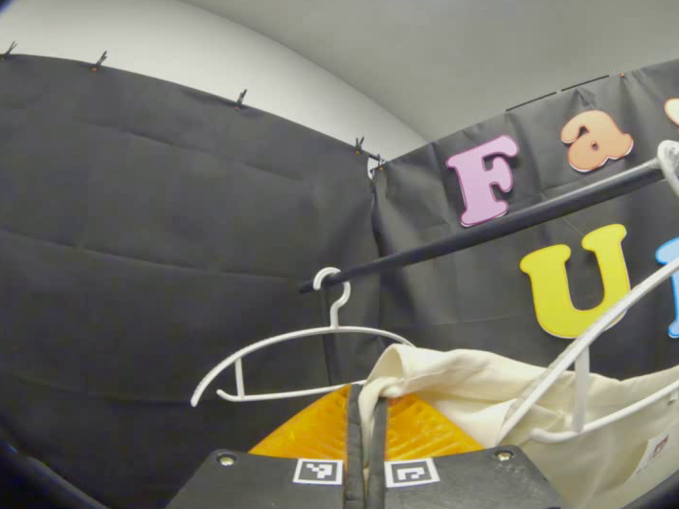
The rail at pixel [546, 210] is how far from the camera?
The camera depth at the rail at pixel [546, 210] is 23 cm.
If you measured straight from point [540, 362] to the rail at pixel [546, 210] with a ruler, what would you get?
A string stretched from point [540, 362] to the rail at pixel [546, 210] would measure 71 cm.
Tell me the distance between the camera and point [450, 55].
Point [450, 55] is at a depth of 189 cm.
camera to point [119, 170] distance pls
The estimated depth of point [119, 170] from the camera is 73 cm.
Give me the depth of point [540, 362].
From the viewpoint of this photo, point [540, 362] is 69 cm away.
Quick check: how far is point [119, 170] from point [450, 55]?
The estimated distance from point [450, 55] to point [119, 170] is 252 cm.
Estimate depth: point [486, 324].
The estimated depth of point [486, 324] from the camera is 85 cm.
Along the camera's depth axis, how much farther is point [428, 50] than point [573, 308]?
Behind point [573, 308], at a greater camera distance, sits point [428, 50], by 121 cm.
